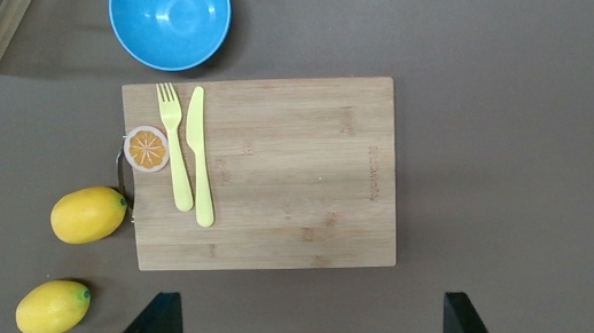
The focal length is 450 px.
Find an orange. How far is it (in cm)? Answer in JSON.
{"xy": [146, 143], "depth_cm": 54.1}
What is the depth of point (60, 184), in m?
0.57
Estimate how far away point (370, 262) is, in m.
0.56
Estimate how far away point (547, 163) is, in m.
0.56
